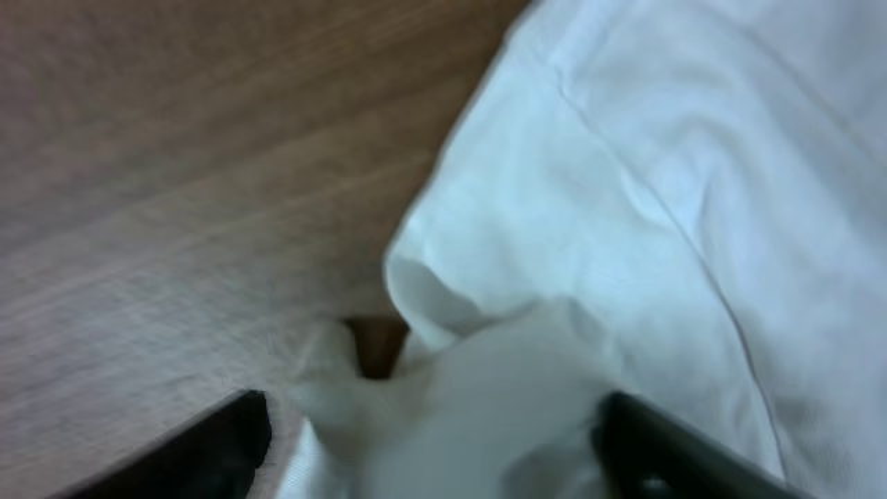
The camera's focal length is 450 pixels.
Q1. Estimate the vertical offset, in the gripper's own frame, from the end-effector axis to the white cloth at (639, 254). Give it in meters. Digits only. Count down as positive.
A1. -0.029

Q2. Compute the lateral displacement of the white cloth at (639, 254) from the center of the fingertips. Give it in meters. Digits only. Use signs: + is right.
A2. +0.044

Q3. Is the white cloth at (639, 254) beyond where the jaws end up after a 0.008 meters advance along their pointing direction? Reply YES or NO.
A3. YES

